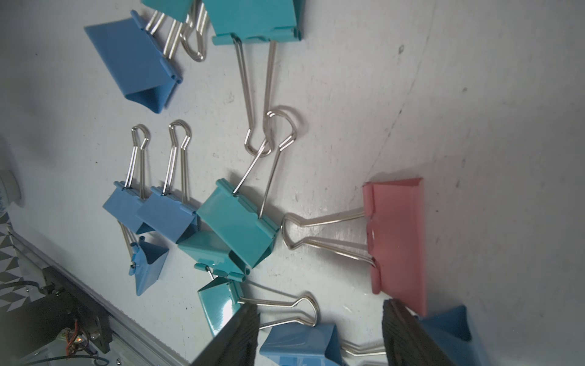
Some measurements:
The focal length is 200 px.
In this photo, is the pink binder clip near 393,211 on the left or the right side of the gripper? right
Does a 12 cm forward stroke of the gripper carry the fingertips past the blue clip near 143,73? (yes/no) Yes.
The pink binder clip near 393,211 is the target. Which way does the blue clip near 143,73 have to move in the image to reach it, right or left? right
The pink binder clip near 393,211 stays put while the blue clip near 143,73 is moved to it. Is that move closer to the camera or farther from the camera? closer
